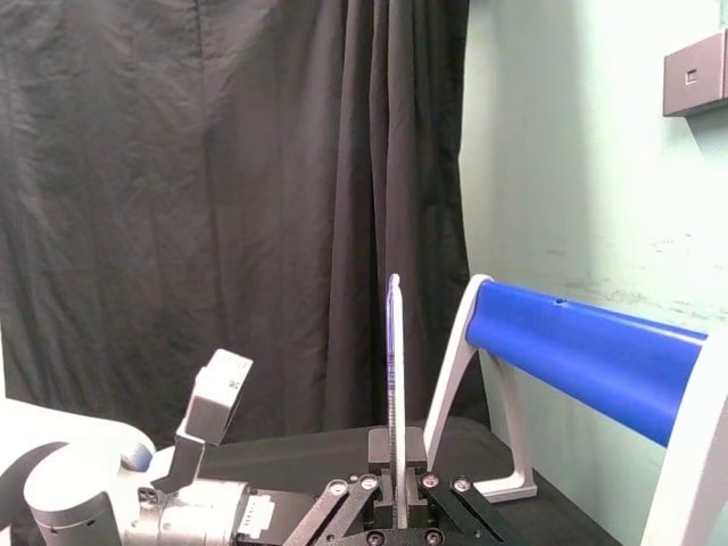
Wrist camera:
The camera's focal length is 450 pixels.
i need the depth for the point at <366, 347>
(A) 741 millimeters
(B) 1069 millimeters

B

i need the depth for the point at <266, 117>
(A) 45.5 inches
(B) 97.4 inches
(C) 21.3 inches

A

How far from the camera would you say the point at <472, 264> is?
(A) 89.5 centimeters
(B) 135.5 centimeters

B

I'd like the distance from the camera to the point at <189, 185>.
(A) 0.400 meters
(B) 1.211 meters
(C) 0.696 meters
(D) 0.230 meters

B

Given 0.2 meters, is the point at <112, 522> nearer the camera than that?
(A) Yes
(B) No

B

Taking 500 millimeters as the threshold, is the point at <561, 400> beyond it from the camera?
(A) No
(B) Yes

B

